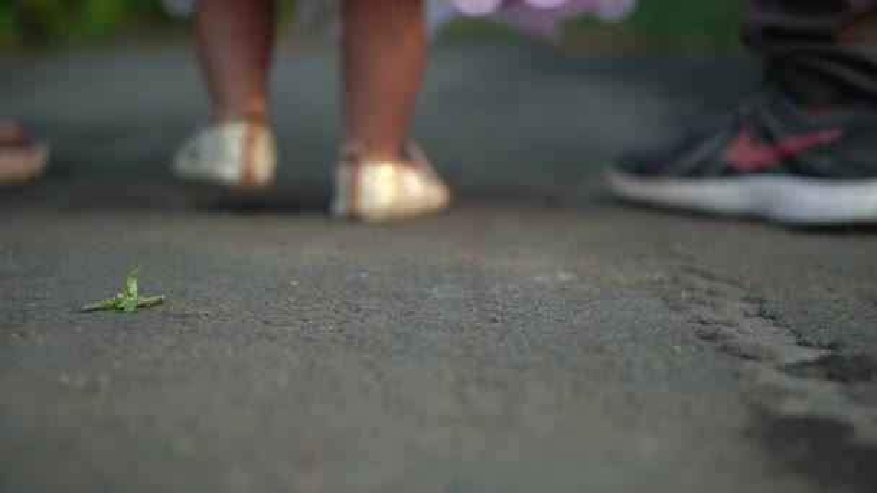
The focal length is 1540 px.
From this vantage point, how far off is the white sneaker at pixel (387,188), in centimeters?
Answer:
It's 101.6 cm away.
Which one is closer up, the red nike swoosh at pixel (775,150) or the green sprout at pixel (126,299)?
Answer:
The green sprout is in front.
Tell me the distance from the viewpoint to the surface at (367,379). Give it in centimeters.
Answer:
Estimated at 70.1 cm.
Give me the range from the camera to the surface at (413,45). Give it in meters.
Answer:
Depth: 1.010 m.
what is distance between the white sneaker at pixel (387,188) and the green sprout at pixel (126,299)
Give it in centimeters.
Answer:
About 27.6 cm apart.
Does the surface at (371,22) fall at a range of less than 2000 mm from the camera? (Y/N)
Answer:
Y
